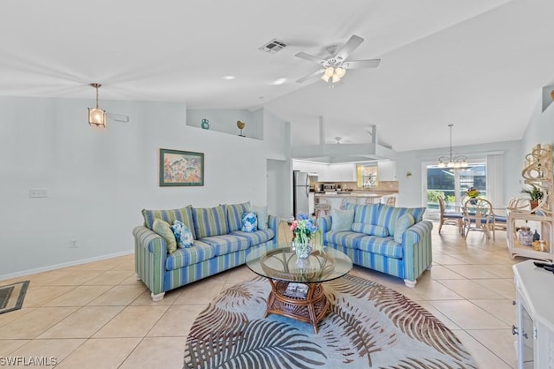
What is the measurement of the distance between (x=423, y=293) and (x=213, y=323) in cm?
235

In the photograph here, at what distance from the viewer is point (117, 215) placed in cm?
409

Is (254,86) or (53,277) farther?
(254,86)

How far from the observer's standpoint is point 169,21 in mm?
2089

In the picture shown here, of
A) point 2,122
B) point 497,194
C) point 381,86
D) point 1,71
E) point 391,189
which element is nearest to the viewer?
point 1,71

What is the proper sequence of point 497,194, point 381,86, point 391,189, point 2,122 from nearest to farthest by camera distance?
point 2,122 < point 381,86 < point 497,194 < point 391,189

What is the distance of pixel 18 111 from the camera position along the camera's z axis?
331cm

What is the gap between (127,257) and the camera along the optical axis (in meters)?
4.09

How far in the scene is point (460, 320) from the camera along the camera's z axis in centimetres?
218

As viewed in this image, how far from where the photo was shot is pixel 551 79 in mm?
3810

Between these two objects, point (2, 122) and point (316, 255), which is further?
point (2, 122)

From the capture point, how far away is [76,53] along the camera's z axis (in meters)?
2.36

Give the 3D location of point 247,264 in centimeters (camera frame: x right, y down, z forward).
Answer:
(-31, 84, 247)

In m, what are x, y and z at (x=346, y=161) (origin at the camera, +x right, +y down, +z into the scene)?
(2.67, -0.86, 8.95)

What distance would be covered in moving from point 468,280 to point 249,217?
123 inches

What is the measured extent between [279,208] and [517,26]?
599 centimetres

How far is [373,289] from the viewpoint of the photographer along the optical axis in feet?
9.16

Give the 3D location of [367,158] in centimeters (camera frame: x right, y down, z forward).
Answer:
(303, -88, 786)

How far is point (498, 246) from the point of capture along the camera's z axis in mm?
4505

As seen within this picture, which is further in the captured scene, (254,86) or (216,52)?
(254,86)

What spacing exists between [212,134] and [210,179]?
1.02 meters

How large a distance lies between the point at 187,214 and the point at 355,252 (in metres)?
2.52

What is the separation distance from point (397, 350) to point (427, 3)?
3196 millimetres
